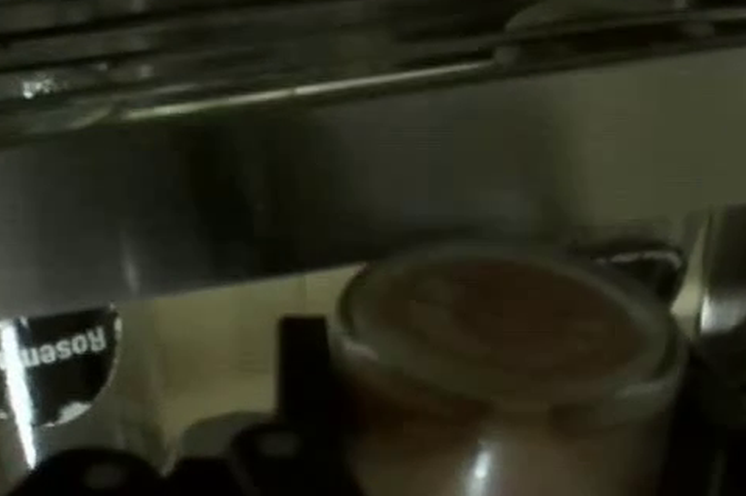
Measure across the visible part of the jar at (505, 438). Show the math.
Real size ≈ 3.9 cm
Opposite edges: (354, 405), (660, 472)
Size in the image = sqrt((660 - 354)^2 + (472 - 405)^2) = 313 px
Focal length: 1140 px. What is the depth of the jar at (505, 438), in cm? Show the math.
Distance from the camera = focal length * real size / size in the image = 1140 * 3.9 / 313 = 14.2 cm
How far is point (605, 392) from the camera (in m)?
0.137
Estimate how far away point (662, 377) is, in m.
0.140
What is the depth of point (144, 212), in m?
0.152
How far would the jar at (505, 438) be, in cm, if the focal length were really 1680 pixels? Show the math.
Distance from the camera = focal length * real size / size in the image = 1680 * 3.9 / 313 = 20.9 cm
